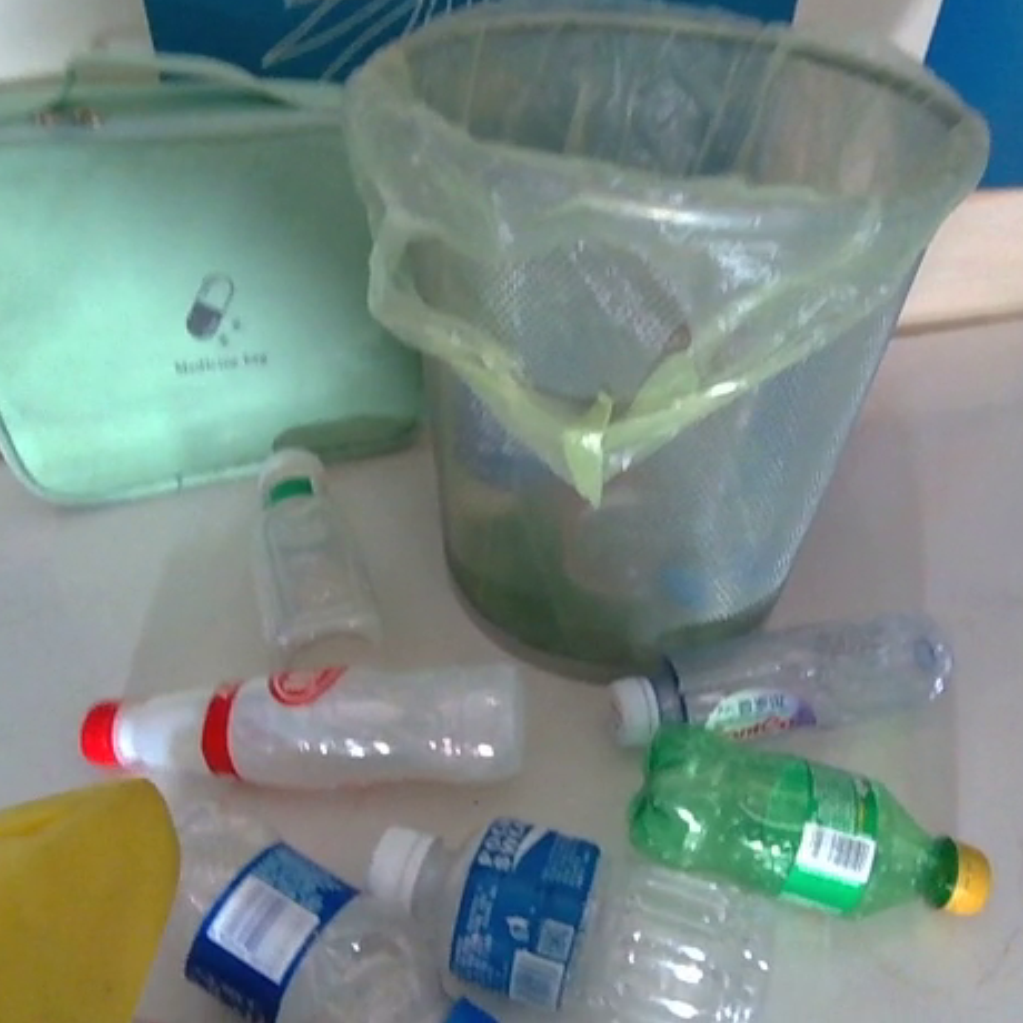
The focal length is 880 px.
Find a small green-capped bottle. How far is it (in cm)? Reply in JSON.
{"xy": [305, 554], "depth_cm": 46.4}
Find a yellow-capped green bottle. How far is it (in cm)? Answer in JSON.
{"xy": [795, 823], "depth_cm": 36.6}
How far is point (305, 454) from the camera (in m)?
0.537
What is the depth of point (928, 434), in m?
0.700
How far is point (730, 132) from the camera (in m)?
0.491
